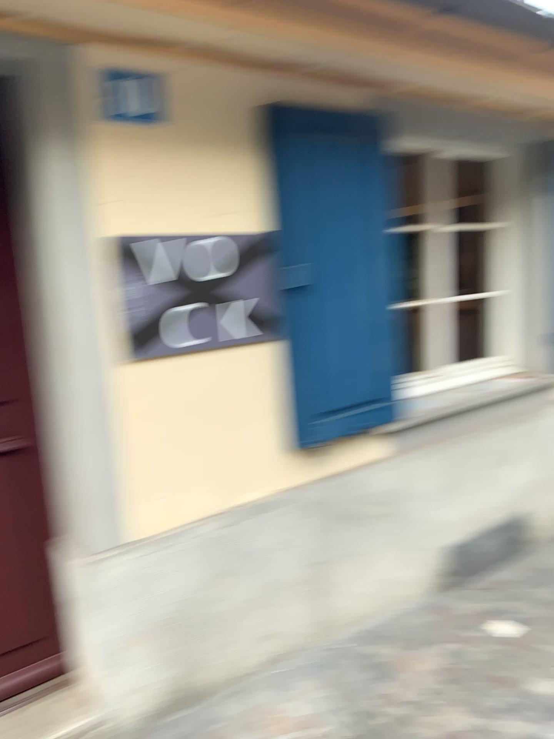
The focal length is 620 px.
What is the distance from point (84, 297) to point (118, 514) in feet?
2.25

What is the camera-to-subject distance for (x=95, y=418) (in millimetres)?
1886

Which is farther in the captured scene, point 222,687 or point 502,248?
point 502,248

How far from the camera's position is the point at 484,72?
2.46m

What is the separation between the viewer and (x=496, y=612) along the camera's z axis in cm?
281

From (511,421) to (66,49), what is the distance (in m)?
2.72

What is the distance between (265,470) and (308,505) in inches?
10.1

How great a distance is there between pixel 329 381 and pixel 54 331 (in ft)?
3.51

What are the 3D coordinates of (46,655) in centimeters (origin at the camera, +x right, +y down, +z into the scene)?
(-79, 98, 210)

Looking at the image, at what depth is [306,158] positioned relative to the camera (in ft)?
7.50

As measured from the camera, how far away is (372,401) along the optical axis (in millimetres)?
2598

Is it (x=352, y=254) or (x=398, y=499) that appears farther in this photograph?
(x=398, y=499)

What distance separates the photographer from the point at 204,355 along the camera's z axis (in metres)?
2.11

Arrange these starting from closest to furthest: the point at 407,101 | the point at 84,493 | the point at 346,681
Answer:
the point at 84,493, the point at 346,681, the point at 407,101

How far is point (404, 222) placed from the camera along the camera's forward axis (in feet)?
9.99

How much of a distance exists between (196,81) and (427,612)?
238 cm

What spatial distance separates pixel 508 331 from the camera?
3584 millimetres

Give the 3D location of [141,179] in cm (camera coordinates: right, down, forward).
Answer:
(-43, -59, 194)

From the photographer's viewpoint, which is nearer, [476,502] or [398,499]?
[398,499]

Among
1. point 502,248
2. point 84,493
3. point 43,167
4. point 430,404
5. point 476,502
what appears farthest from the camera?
point 502,248

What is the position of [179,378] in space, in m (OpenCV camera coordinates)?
(-0.33, 0.04, 2.06)

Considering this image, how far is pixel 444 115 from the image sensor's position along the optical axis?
2.85 metres

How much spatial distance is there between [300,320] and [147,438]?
2.38 feet
